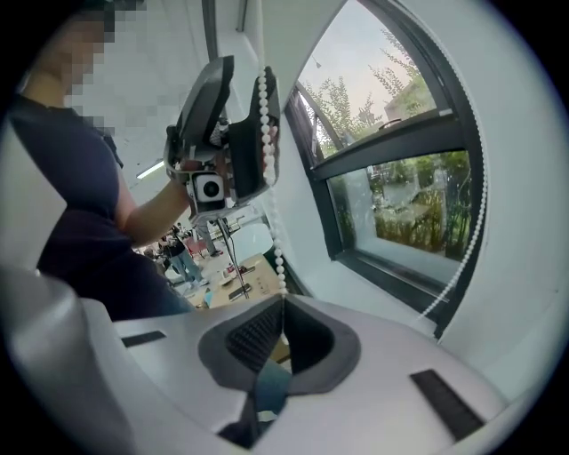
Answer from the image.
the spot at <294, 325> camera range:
3.4 in
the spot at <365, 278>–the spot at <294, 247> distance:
18.1 in
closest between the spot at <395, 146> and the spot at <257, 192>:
the spot at <257, 192>
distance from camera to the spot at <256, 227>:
89.4 in
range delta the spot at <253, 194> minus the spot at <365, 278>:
-20.2 in
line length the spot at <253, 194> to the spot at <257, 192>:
0.2 in
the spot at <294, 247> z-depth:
33.1 in
